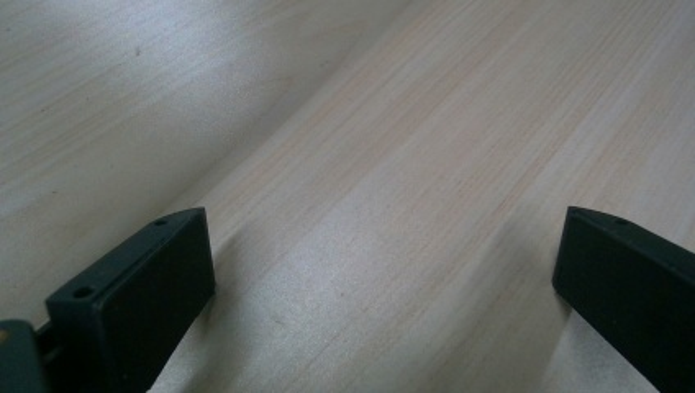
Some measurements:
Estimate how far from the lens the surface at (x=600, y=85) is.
Maybe 15.6 cm.
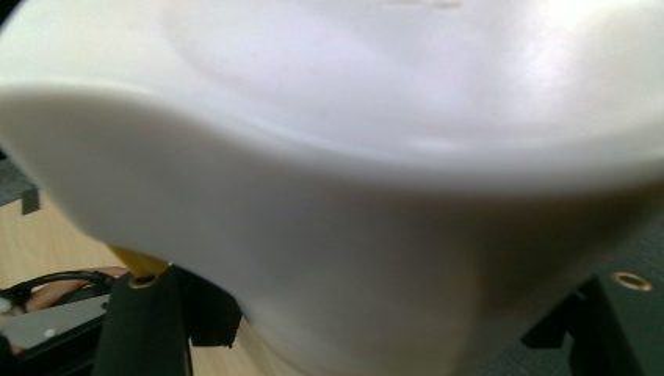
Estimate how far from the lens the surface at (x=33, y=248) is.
Maybe 38.9 cm.
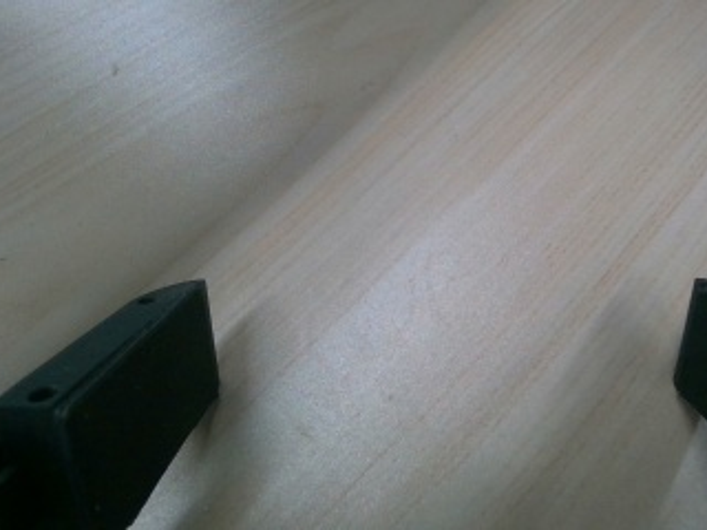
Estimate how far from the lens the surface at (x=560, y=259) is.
Maybe 12.5 cm.
